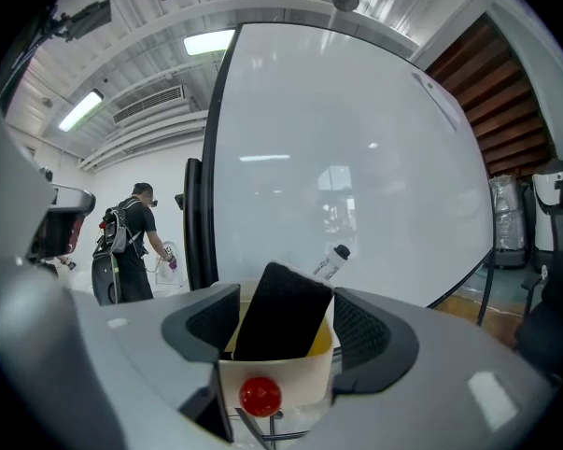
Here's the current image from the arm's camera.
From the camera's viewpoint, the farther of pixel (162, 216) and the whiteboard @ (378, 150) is pixel (162, 216).
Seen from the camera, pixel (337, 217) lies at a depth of 191 mm.
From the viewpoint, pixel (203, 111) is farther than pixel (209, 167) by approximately 1268 mm.
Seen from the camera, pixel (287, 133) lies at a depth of 189 mm.
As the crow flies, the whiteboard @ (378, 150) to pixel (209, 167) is 282 mm.
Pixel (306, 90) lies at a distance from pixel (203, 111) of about 2109 mm.
